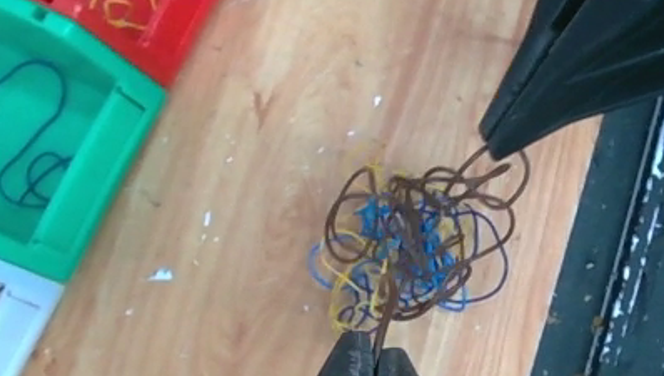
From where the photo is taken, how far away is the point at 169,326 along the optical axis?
42.0 cm

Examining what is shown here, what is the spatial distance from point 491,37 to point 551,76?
0.819 ft

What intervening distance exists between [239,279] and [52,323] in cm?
11.0

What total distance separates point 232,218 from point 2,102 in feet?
0.497

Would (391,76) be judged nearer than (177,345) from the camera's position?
No

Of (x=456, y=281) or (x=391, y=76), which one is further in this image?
(x=391, y=76)

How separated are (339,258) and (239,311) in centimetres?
6.7

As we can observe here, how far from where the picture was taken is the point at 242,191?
43.8 centimetres

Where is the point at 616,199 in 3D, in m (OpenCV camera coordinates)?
(0.178, 0.007, 0.441)

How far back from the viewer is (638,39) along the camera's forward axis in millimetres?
218

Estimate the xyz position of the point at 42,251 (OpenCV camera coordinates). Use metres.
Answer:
(-0.150, 0.034, 0.381)

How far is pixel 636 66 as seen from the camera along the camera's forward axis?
0.753 ft

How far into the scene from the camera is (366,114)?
44.9 centimetres

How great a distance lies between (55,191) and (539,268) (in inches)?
10.93

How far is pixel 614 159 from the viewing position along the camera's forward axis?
17.57 inches

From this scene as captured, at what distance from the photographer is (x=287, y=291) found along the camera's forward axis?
425mm

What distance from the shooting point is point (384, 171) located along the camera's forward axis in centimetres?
44.1

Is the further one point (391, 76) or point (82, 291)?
point (391, 76)

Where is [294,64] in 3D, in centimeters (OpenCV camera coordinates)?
(-2.2, -7.5, 45.5)

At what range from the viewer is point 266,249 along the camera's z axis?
430 millimetres

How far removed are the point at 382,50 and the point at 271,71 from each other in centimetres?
7.0
